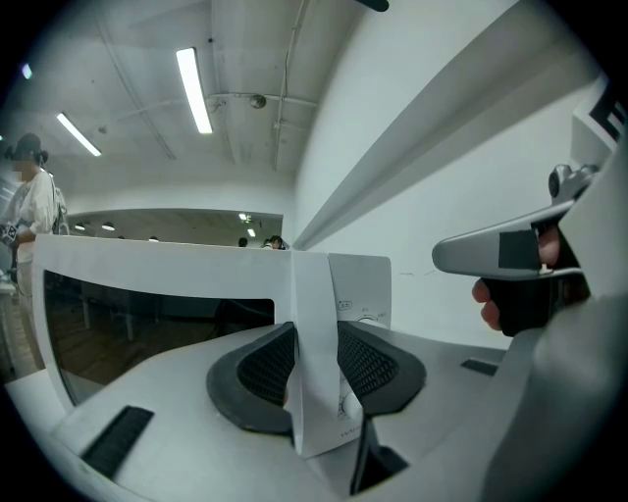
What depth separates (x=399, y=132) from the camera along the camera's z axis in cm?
41.1

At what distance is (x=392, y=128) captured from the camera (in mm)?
400

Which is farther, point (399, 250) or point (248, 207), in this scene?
point (248, 207)

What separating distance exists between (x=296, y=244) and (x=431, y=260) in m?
2.133

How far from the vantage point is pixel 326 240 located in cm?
143.1

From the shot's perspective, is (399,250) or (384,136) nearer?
(384,136)

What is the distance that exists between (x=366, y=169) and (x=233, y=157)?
309.9 centimetres

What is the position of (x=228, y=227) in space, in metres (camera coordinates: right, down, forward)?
(-3.360, -0.832, 5.179)

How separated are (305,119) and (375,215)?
6.419 ft

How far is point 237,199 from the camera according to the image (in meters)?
2.564

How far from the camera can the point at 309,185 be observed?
152.3 cm

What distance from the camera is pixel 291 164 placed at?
8.680 ft

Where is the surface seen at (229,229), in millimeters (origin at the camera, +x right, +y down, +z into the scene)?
(-3312, -754, 5178)

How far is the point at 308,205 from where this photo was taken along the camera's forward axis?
152.9 cm

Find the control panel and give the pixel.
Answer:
(364, 294)

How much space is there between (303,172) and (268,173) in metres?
1.269

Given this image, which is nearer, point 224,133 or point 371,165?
point 371,165

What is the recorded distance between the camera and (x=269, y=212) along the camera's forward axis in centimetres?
271.8
